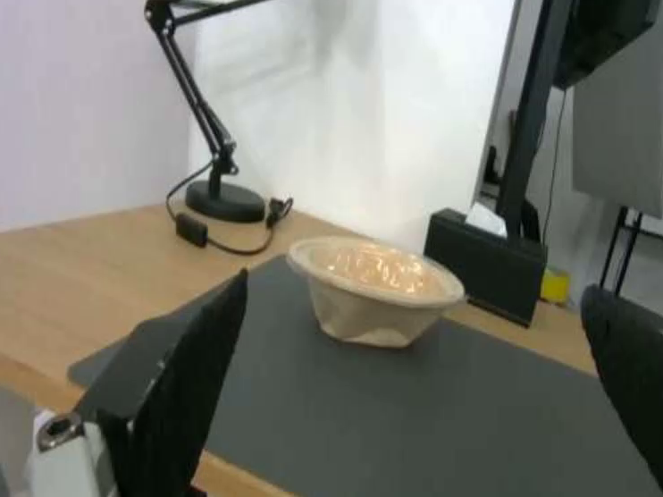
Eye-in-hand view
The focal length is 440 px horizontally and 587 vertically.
Q: Determine the physical width of the shallow beige pulp bowl near (378, 295).
A. 29 centimetres B. 52 centimetres C. 94 centimetres D. 16 centimetres
A: D
Q: Identify whichever of the desk lamp near (223, 201) and the shallow beige pulp bowl near (378, 295) lies farther from the camera.
A. the desk lamp B. the shallow beige pulp bowl
A: A
Q: how far away is the shallow beige pulp bowl near (378, 295) from the desk lamp near (223, 201)
A. 45 centimetres B. 70 centimetres
A: A
